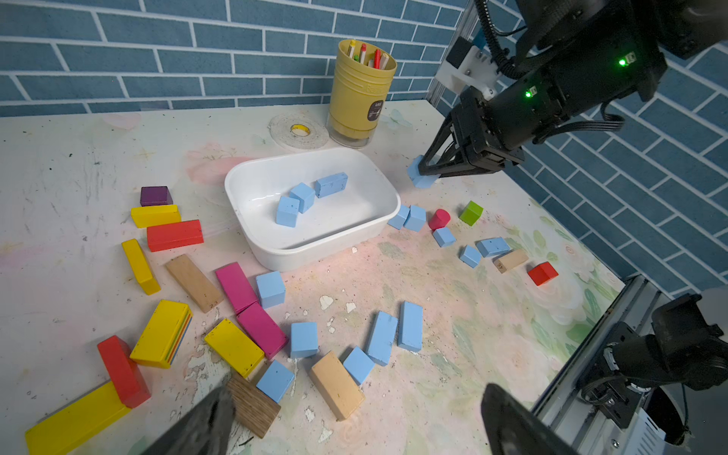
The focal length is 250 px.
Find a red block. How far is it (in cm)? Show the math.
Position in the image: (115, 351)
Edge pixels: (108, 338), (139, 404)
Span in pixels = √((139 - 108)² + (404 - 338)²) = 73 px
True span ≈ 6.5 cm
Depth = focal length × true span / span in pixels = 250 × 6.5 / 73 = 22.3 cm
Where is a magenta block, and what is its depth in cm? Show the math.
Position in the image: (233, 281)
Edge pixels: (226, 265), (247, 307)
Span in pixels = √((247 - 226)² + (307 - 265)²) = 47 px
True span ≈ 5.9 cm
Depth = focal length × true span / span in pixels = 250 × 5.9 / 47 = 31.4 cm
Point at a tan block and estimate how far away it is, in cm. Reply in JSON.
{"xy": [332, 380], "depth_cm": 27.1}
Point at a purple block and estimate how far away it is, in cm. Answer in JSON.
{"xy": [155, 195], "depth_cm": 34.0}
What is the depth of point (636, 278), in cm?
58.4
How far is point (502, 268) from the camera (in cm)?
47.1
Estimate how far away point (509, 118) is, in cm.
24.5
